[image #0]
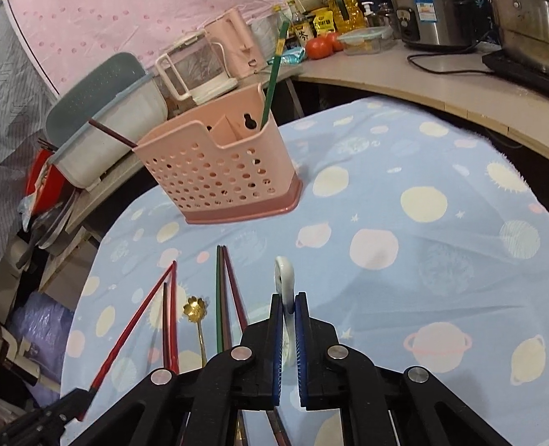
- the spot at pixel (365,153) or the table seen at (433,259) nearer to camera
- The table seen at (433,259)
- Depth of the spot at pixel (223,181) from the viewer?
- ~29.8 centimeters
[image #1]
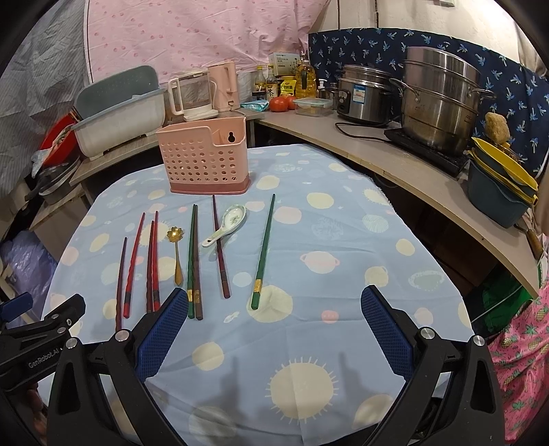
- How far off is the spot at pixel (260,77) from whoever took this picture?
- ~101.5 centimeters
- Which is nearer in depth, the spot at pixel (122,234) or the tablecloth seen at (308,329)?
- The tablecloth seen at (308,329)
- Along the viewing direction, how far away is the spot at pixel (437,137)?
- ~44.1 centimeters
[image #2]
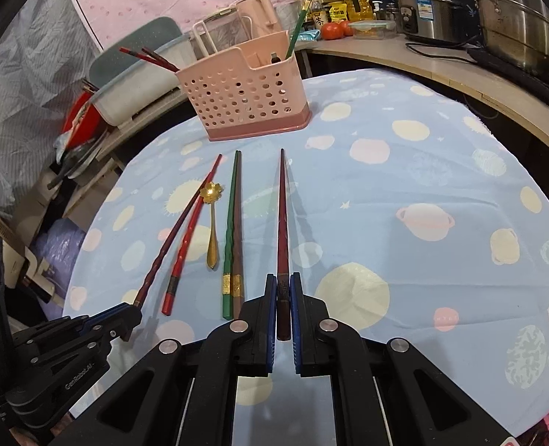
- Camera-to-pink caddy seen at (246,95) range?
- ~29.0 centimeters
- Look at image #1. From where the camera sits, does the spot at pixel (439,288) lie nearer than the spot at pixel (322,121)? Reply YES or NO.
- YES
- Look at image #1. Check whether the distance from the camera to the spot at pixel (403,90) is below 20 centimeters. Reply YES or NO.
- NO
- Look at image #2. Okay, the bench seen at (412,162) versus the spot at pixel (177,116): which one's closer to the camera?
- The bench seen at (412,162)
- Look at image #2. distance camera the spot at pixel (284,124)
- ~31.6 centimeters
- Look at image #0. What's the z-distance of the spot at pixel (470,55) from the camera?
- ~43.0 centimeters
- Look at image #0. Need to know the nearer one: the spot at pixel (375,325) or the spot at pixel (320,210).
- The spot at pixel (375,325)
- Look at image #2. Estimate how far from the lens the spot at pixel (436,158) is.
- ~19.8 centimeters
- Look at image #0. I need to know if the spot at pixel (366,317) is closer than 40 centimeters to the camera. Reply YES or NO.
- YES
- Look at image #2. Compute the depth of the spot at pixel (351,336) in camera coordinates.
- ~6.4 centimeters
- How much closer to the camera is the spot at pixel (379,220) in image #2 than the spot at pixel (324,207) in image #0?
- 11.5 centimeters
